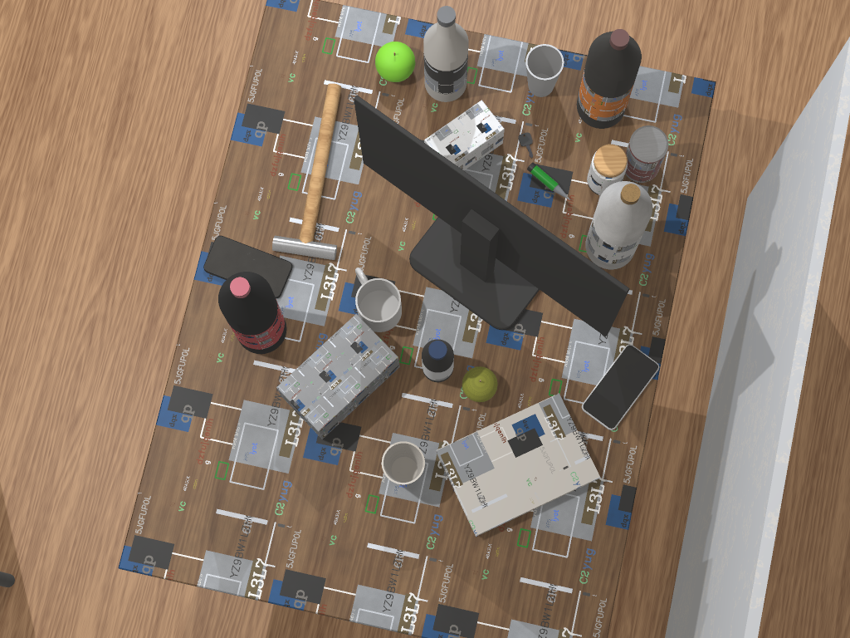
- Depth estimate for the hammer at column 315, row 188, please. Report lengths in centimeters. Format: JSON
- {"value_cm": 283}
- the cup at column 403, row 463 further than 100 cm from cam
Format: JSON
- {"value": true}
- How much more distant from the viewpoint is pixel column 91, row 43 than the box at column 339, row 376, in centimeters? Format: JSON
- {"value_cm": 90}
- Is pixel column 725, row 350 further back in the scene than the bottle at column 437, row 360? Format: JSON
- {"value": true}
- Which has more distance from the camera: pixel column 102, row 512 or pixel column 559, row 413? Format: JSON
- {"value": "pixel column 102, row 512"}
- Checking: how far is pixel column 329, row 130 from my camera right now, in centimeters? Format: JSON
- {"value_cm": 286}
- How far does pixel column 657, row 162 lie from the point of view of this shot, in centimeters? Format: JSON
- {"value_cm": 275}
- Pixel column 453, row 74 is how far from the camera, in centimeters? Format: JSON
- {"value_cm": 276}
